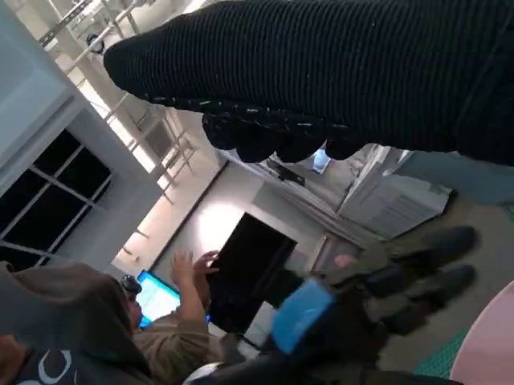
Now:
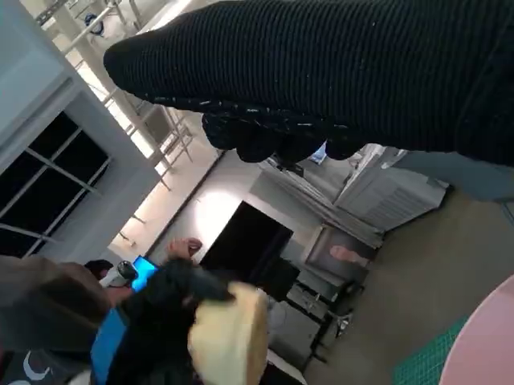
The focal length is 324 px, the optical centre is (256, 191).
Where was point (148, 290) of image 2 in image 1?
moved
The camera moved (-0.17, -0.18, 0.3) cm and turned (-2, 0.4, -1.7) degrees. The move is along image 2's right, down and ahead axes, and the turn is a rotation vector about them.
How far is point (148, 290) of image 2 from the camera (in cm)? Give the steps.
Match in image 1: it moved, so can't triangulate
Estimated depth ≈ 19.8 cm
